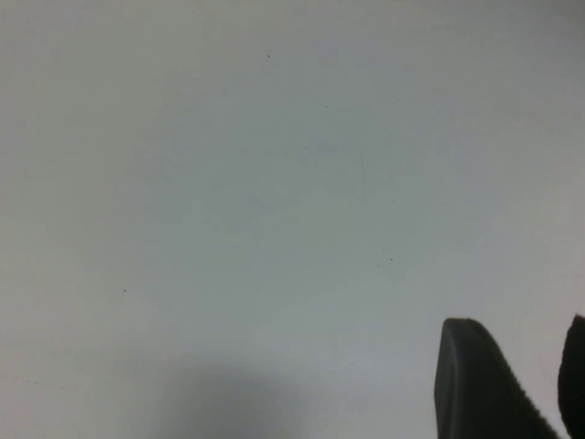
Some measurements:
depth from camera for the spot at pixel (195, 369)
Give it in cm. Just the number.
29.3
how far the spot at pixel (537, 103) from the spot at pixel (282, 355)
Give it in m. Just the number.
0.194
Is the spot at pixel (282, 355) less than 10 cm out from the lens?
No
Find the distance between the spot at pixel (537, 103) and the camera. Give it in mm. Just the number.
295
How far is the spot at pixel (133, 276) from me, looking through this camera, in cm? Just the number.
28.2
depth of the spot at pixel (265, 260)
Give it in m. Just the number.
0.289
